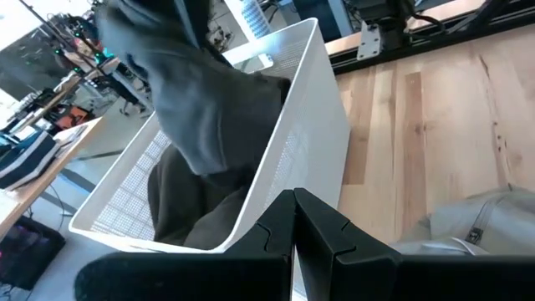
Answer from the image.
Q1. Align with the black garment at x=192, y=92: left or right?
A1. left

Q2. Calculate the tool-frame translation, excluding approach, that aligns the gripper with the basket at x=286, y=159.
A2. right by 0.007 metres, then down by 0.050 metres

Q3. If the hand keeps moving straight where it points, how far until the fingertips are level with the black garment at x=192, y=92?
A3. about 0.191 metres

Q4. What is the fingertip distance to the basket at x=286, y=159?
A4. about 0.182 metres

